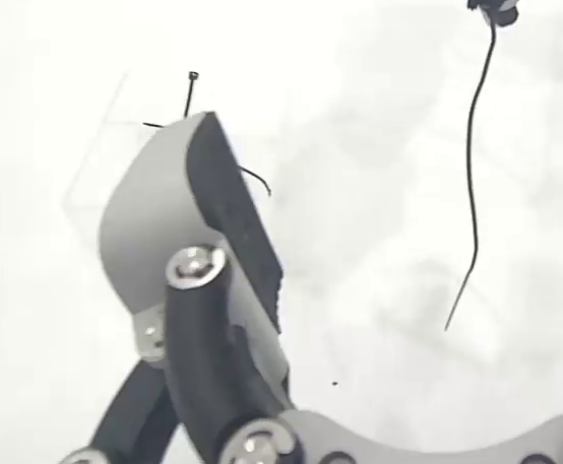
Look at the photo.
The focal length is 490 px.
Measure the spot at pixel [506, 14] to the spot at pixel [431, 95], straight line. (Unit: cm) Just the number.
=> 24.9
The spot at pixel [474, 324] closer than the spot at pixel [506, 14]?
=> No.
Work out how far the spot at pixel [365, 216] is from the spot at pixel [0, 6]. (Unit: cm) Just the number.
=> 30.7
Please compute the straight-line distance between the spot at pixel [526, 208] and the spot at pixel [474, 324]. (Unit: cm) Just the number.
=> 9.2
